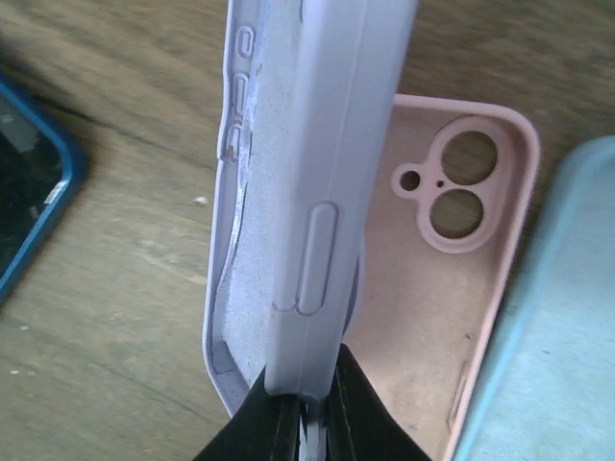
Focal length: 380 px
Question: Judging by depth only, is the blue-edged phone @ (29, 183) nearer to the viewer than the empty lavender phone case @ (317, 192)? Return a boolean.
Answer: False

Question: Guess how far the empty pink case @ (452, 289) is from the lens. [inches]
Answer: 5 in

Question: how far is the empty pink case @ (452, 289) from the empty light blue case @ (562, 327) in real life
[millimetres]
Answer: 37 mm

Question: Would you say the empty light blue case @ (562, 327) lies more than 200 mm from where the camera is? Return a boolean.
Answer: False

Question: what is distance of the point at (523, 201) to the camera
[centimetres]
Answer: 12 cm

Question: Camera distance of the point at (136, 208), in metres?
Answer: 0.14 m

